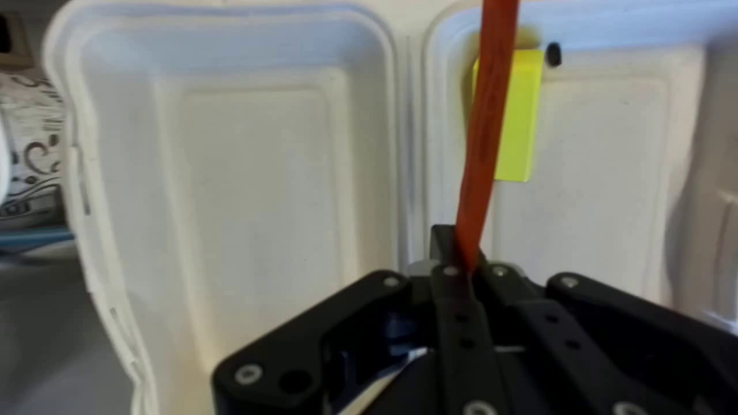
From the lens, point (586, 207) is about 21.5 cm away.
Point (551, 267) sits 22.7 cm from the camera.
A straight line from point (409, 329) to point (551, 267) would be 13.4 cm long.
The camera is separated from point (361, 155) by 24.2 cm.
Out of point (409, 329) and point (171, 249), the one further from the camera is point (171, 249).
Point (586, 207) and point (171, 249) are 23.1 cm apart.
